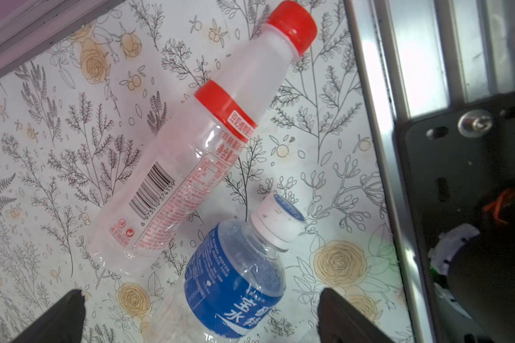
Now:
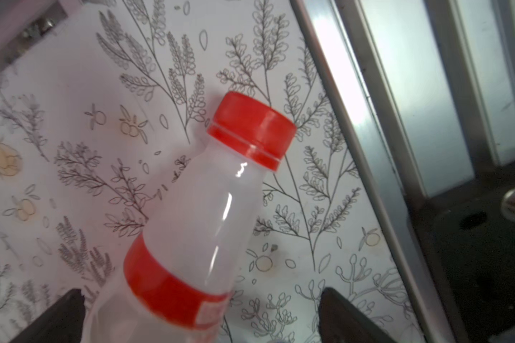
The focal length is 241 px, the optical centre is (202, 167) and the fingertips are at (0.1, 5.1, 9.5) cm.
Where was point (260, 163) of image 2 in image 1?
[293, 44]
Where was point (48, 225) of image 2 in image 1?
[145, 96]
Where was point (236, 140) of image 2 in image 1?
[283, 25]
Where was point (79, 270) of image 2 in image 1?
[156, 132]
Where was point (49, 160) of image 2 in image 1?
[158, 50]
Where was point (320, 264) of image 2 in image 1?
[323, 158]
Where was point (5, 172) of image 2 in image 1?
[129, 54]
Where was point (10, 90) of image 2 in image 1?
[148, 0]
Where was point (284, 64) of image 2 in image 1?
[324, 5]
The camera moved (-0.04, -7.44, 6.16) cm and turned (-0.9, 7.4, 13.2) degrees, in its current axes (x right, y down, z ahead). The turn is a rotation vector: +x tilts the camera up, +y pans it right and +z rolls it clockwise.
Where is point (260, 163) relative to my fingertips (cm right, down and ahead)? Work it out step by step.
Match in image 1: (293, 44)
Lens distortion: small, but non-square pixels can throw off triangulation
Depth ≈ 9.6 cm
Right of the camera = (x − centre x) × depth ÷ focal length = (260 − 202) × 9.6 ÷ 241 = 2.3 cm
Down from the camera = (y − centre y) × depth ÷ focal length = (163 − 167) × 9.6 ÷ 241 = -0.2 cm
Offset = (right, down, depth) − fingertips = (2.3, -0.2, 9.6) − (0.1, 5.1, 9.5) = (2.2, -5.3, 0.1) cm
Would closing now pinch that exact spot? no
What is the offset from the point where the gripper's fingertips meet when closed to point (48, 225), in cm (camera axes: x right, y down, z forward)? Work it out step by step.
Match in image 1: (145, 96)
Lens distortion: small, but non-square pixels can throw off triangulation
Depth ≈ 13.4 cm
Right of the camera ≈ -8.6 cm
Down from the camera ≈ 3.0 cm
Offset = (right, down, depth) − fingertips = (-8.6, 3.0, 13.4) − (0.1, 5.1, 9.5) = (-8.7, -2.1, 3.9) cm
Would closing now pinch that exact spot? no
